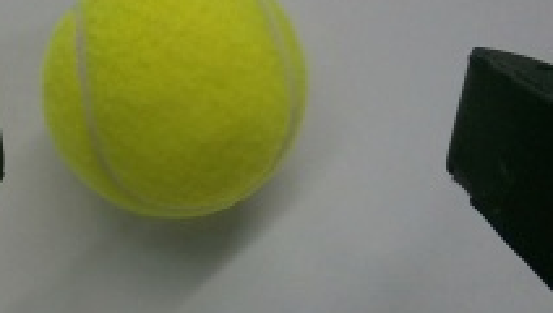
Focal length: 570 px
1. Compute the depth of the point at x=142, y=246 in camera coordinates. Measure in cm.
15.8 cm
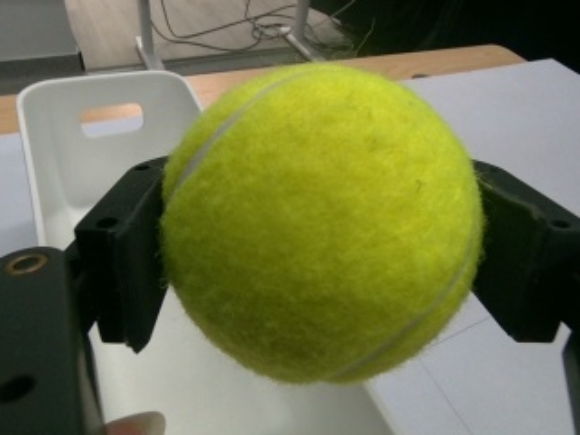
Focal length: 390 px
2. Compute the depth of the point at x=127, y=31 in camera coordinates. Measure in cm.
193.7 cm
